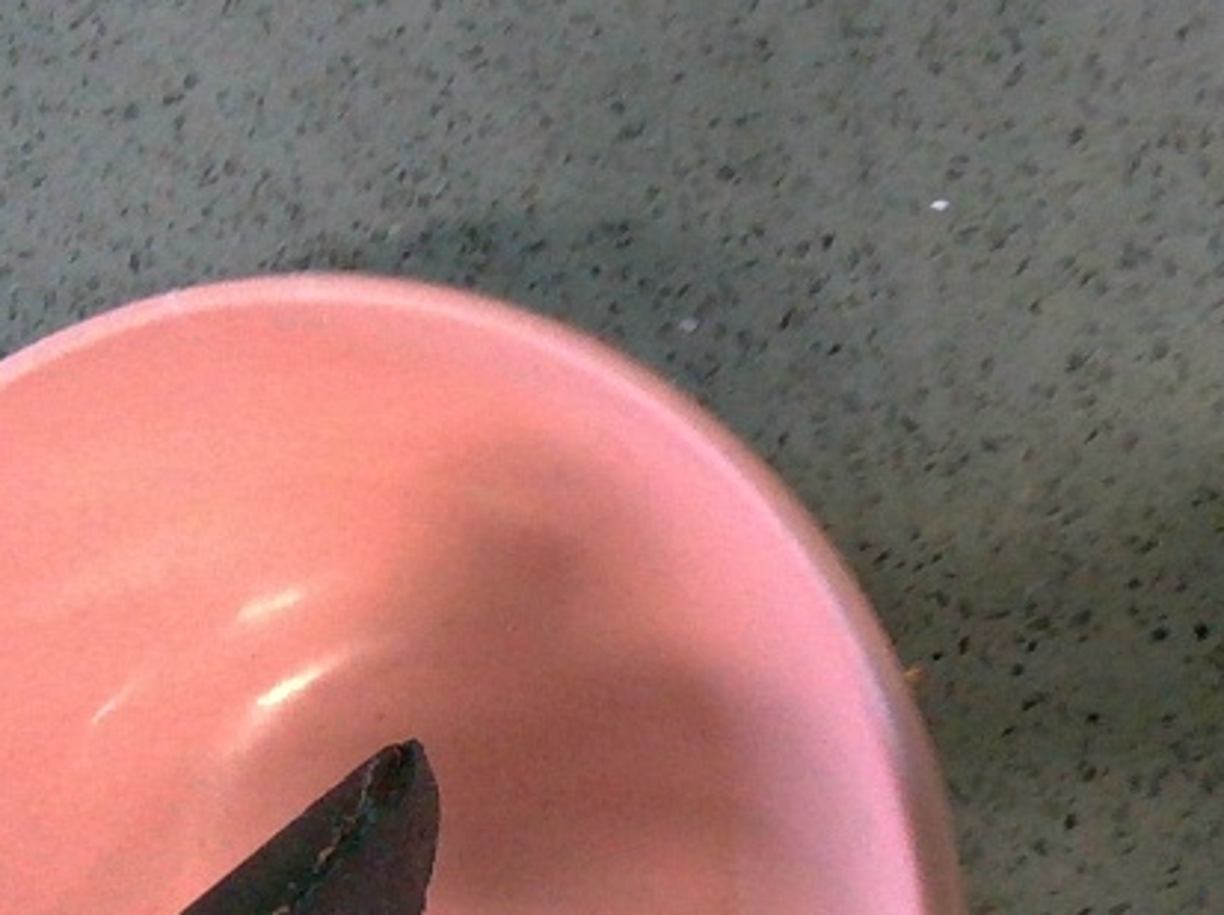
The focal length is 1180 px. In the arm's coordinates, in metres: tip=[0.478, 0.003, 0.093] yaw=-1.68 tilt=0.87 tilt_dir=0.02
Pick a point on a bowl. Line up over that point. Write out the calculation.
Bowl: pixel (241, 534)
Going straight down, the gripper lands at: (873, 767)
Offset right in the image: about -0.078 m
Offset up in the image: about 0.031 m
Image right, in the arm's axes = (cos(yaw), sin(yaw)) = (cos(-1.68), sin(-1.68)) = (-0.109, -0.994)
Image up, in the arm's axes = (-sin(yaw), cos(yaw)) = (0.994, -0.109)
Move = offset right * image right + offset up * image up = -0.078 * (-0.109, -0.994) + 0.031 * (0.994, -0.109) = (0.039, 0.074) m
Target = tip + move = (0.478, 0.003) + (0.039, 0.074) = (0.517, 0.077) m
Distance to move = sqrt(0.039^2 + 0.074^2) = 0.084 m
Lined up before moving (within 0.02 m)? 0.084 >= 0.02, so no
